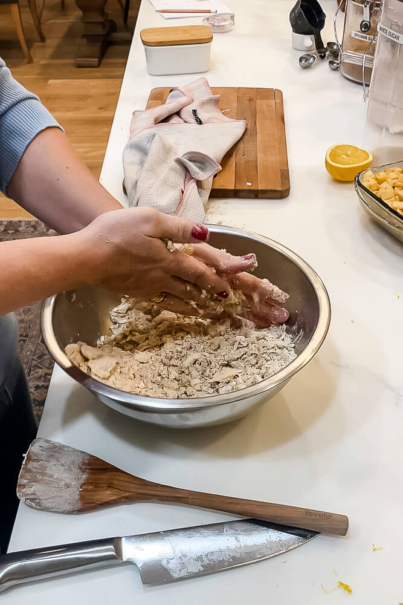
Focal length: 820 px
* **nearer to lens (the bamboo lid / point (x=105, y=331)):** point (x=105, y=331)
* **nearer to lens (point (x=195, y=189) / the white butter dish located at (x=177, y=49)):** point (x=195, y=189)
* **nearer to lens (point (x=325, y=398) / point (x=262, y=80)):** point (x=325, y=398)
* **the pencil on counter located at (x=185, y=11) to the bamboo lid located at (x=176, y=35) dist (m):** 0.31
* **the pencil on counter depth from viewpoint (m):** 2.11
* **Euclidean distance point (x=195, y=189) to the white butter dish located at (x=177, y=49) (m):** 0.50
